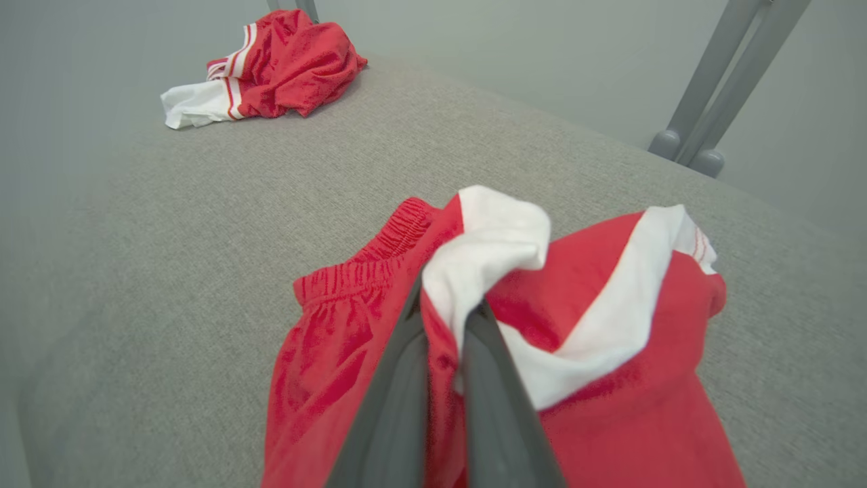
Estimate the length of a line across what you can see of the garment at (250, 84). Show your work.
Real size ≈ 21.6 cm
Opposite edges: (173, 127), (344, 33)
Apparent size = √((344 - 173)² + (127 - 33)²) = 195 px
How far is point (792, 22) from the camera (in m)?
0.36
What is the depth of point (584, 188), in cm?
26.0
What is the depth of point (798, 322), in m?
0.18
